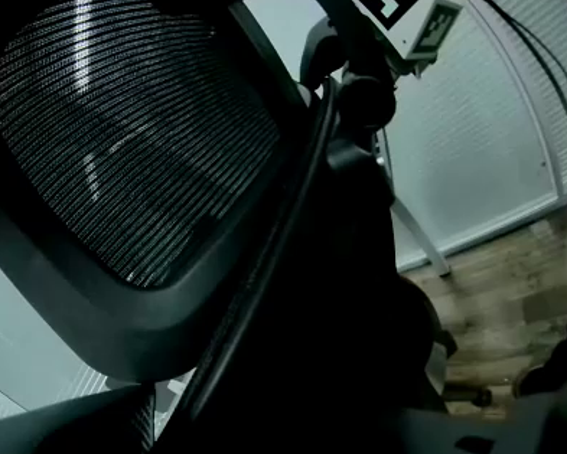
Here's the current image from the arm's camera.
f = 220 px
**Question:** Point [52, 356] — depth in cm?
**Answer:** The camera is 35.5 cm from point [52, 356].

**Question:** Estimate the camera's range to point [403, 175]. Measure in cm.
**Answer:** Close to 84.8 cm.

**Question:** Check which of point [163, 405] and point [393, 127] is farther from the camera.
**Answer:** It would be point [393, 127].

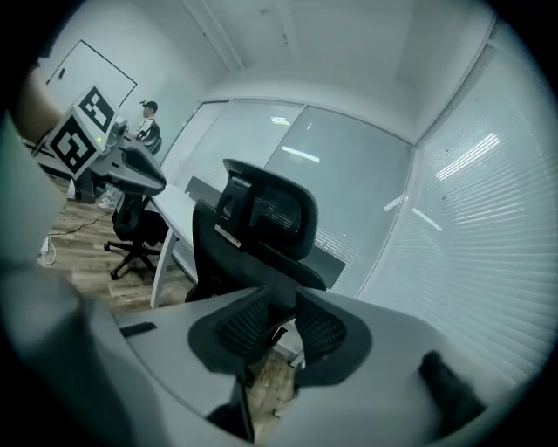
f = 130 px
**Question:** Point [370, 264] — depth in cm?
**Answer:** The camera is 89.6 cm from point [370, 264].

**Question:** Estimate the camera's range to point [345, 131]. Measure in cm.
**Answer:** Close to 110.6 cm.

**Question:** Check which of point [176, 161] and point [200, 185] is farther from the camera.
**Answer:** It would be point [176, 161].

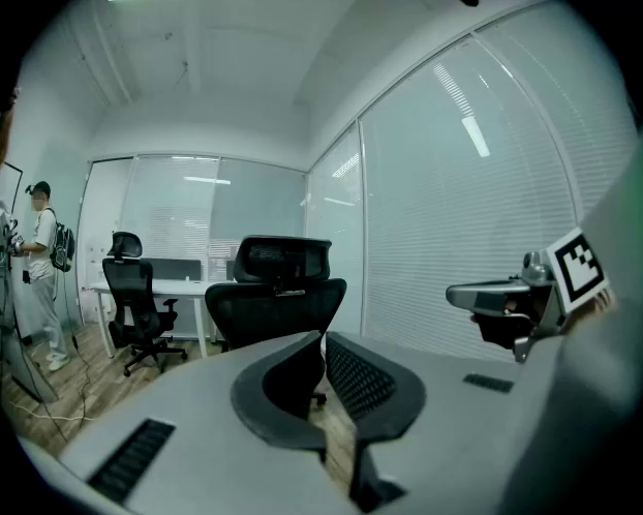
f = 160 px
**Question:** Point [389, 241] — depth in cm?
**Answer:** The camera is 98.8 cm from point [389, 241].

**Question:** Estimate the camera's range to point [406, 173]. Measure in cm.
**Answer:** Close to 84.8 cm.

**Question:** Check which of point [312, 307] and point [368, 316] is farther from the camera.
**Answer:** It would be point [368, 316].

